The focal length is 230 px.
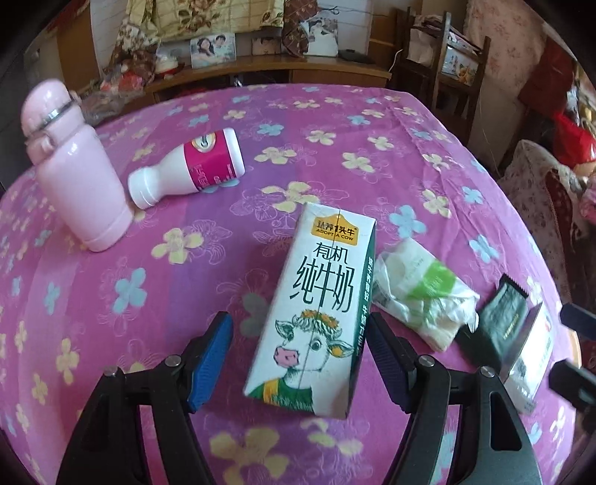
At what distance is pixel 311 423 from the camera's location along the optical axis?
104mm

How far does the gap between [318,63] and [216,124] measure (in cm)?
96.5

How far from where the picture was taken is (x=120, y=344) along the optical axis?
119 millimetres

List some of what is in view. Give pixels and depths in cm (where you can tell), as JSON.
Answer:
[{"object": "magenta label", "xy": [192, 166], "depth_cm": 16.5}, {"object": "pink flask", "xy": [78, 175]}, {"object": "milk carton", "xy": [317, 299], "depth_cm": 10.6}]

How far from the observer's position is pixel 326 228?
0.130 meters

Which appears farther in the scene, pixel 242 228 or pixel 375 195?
pixel 375 195

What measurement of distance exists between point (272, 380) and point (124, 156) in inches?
14.53

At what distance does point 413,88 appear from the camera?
3.040 ft

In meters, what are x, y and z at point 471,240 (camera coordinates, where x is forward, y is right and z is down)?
(0.181, 0.174, -0.016)

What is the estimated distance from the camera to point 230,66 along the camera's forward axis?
81.1 cm

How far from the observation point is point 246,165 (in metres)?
0.224

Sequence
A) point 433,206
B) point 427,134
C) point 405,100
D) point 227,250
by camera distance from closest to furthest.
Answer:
1. point 227,250
2. point 433,206
3. point 427,134
4. point 405,100

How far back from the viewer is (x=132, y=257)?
0.158m

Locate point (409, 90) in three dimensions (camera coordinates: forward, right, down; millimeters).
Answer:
(984, 672, -992)

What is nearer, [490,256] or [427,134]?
[490,256]

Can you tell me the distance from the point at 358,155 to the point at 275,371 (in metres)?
0.241

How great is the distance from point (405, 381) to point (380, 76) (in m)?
1.357

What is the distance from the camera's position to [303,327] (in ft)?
0.323
